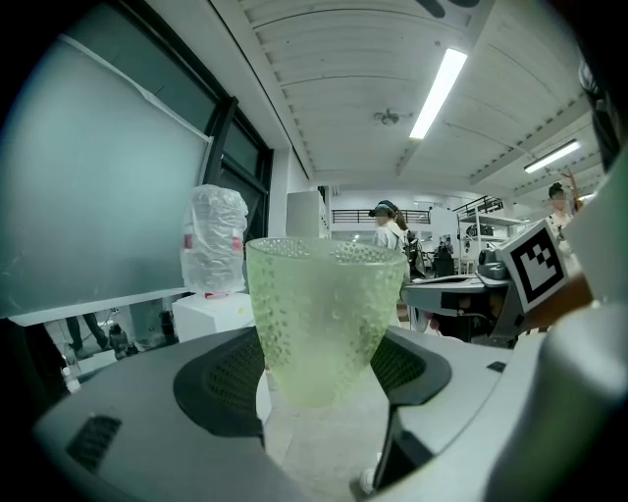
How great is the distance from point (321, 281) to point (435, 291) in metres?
0.150

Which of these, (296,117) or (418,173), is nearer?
(296,117)

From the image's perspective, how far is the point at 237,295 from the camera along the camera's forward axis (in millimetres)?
645

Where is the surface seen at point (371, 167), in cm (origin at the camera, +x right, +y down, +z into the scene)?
(118.3, -171.2, 270.4)

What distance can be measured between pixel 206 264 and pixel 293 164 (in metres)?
2.060

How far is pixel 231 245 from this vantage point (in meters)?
0.570

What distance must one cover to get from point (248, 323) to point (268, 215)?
1.487 metres

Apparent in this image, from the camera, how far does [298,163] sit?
7.500 ft

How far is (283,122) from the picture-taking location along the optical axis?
1.468m

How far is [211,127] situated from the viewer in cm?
96.1

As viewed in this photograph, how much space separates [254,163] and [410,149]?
8.035 feet

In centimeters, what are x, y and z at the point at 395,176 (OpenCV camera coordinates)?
(171.7, -153.4, 268.3)

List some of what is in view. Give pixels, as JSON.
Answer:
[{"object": "cup", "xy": [324, 324]}]

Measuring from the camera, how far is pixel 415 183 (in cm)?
261.8

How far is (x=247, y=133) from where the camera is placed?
58.02 inches

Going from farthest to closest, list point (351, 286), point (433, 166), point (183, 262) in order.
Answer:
point (433, 166) > point (183, 262) > point (351, 286)

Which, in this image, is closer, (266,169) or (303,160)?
(266,169)

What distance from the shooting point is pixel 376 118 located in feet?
4.888
